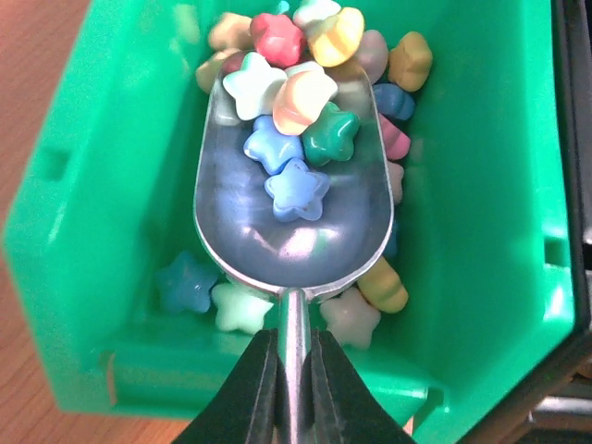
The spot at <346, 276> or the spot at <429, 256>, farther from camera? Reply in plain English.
Between the spot at <346, 276> and the spot at <429, 256>, the greater distance from the camera belongs to the spot at <429, 256>.
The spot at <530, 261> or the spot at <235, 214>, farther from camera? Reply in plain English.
Between the spot at <530, 261> and the spot at <235, 214>, the greater distance from the camera belongs to the spot at <235, 214>.
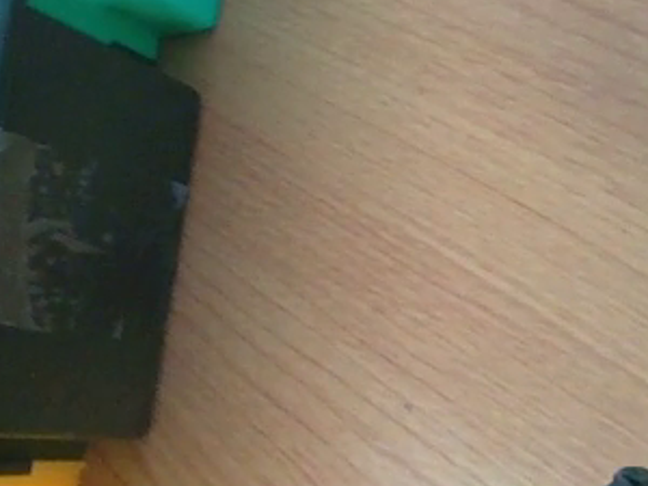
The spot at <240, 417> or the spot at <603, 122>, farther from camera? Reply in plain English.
Between the spot at <240, 417> and the spot at <603, 122>, the greater distance from the camera belongs to the spot at <240, 417>.
